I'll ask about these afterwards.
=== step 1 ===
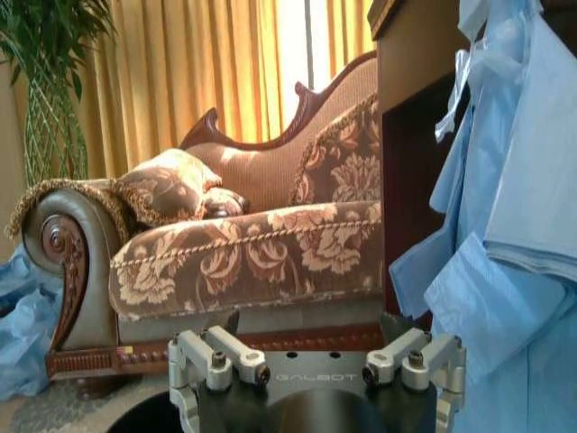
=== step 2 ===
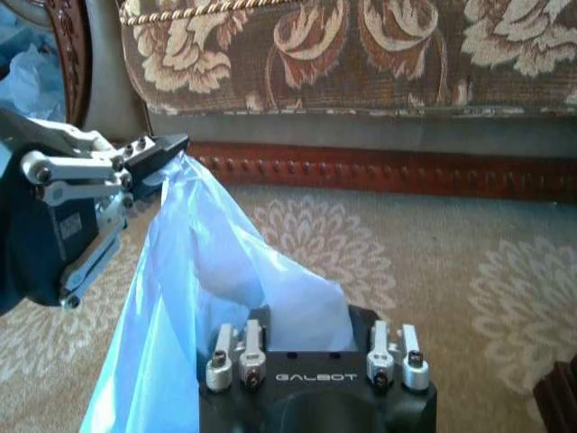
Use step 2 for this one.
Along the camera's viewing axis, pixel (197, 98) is 23.7 inches out.
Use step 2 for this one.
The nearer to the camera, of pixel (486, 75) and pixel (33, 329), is pixel (486, 75).
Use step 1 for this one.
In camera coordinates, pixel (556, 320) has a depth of 7.4 inches.
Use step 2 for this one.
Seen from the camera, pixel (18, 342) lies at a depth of 24.0 inches.
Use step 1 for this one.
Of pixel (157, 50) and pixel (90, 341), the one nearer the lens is pixel (90, 341).
